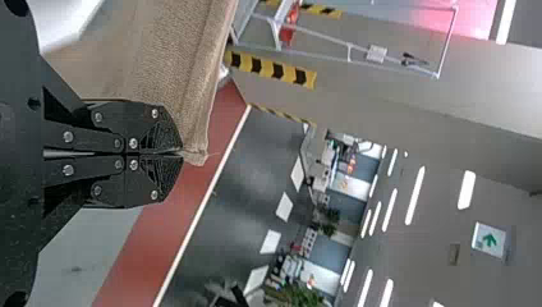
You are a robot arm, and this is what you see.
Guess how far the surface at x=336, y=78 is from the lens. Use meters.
2.064 meters

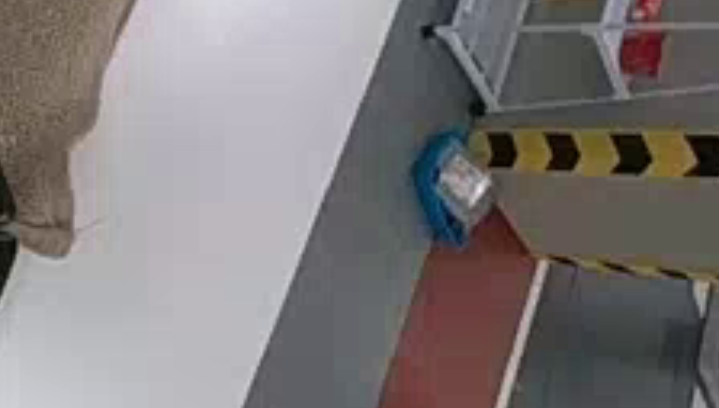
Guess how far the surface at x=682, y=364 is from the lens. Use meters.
5.430 meters

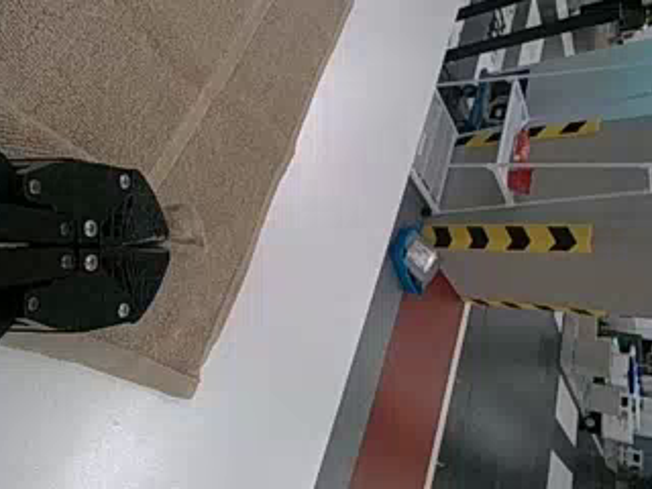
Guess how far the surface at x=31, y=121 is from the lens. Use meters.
0.217 meters

